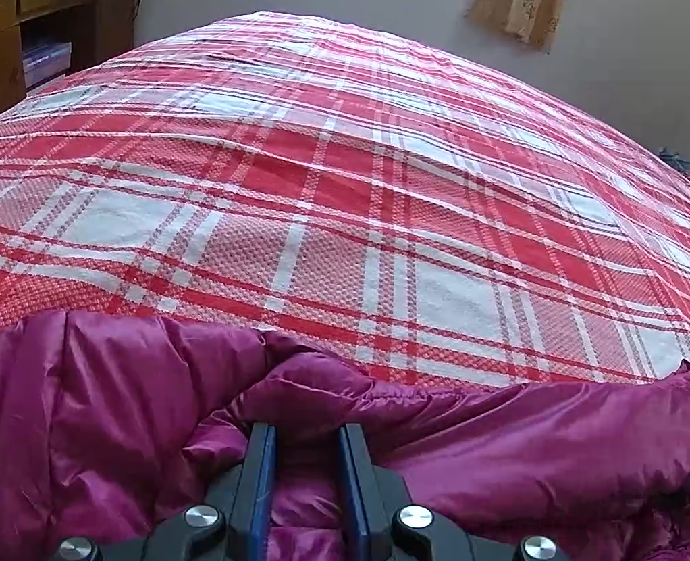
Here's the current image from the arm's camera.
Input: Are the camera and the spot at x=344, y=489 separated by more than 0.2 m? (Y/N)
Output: N
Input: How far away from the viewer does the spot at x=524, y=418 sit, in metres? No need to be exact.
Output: about 0.12 m
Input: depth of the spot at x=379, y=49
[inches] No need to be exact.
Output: about 27 in
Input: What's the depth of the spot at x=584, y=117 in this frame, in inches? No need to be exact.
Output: about 35 in
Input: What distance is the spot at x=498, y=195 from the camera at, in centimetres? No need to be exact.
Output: about 29 cm
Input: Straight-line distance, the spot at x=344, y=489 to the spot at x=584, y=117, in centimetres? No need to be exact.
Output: about 112 cm
